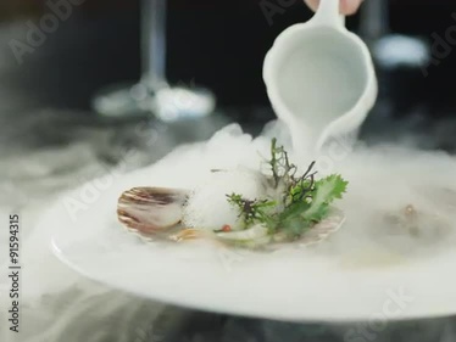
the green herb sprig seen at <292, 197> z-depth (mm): 740
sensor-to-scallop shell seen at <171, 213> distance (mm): 742
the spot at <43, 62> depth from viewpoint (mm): 772
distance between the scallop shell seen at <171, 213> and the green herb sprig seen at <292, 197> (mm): 64
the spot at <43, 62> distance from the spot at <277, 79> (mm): 128
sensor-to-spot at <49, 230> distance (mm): 734
